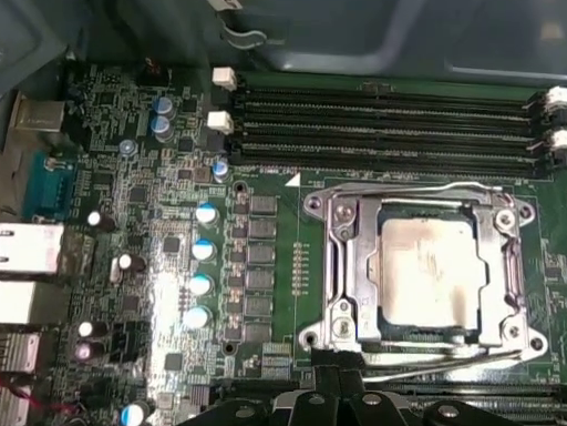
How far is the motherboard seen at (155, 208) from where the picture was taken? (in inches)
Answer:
approx. 7.5 inches
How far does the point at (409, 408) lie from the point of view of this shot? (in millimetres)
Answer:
approx. 115 millimetres
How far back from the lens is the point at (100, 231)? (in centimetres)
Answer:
approx. 18.8 centimetres
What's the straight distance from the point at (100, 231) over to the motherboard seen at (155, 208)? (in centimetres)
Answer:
approx. 2.4 centimetres
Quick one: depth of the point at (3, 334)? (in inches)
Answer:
approx. 6.4 inches
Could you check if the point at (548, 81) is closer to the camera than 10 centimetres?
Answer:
no
